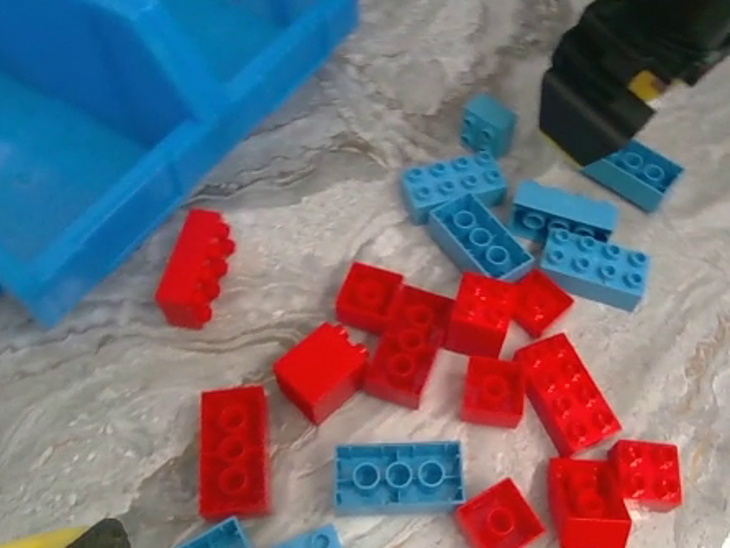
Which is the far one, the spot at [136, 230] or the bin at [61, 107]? The bin at [61, 107]
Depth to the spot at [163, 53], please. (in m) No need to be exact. 0.37 m
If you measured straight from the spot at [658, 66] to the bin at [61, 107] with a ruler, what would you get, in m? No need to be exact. 0.40 m
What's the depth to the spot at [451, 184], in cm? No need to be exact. 41 cm
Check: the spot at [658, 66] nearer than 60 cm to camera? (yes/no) Yes
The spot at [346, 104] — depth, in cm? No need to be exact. 49 cm
